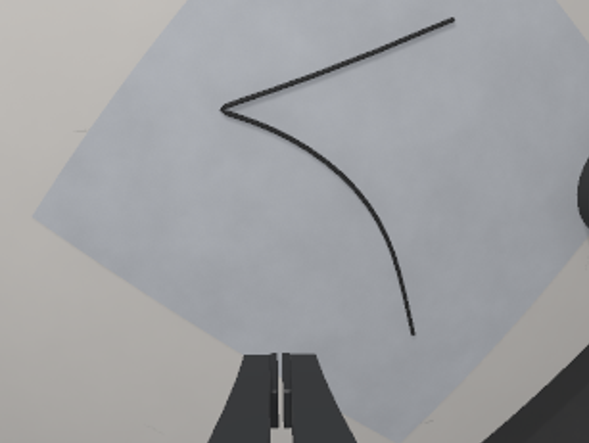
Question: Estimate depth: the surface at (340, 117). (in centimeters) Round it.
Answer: Approximately 37 centimeters.

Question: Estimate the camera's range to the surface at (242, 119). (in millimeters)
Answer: Looks like 351 millimeters.

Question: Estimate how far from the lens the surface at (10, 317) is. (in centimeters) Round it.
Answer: Maybe 37 centimeters.

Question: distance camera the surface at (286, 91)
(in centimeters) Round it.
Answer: About 35 centimeters.

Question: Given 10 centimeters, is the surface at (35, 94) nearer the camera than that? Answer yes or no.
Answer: No.

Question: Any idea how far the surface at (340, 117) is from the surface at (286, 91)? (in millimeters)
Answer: The distance is about 41 millimeters.

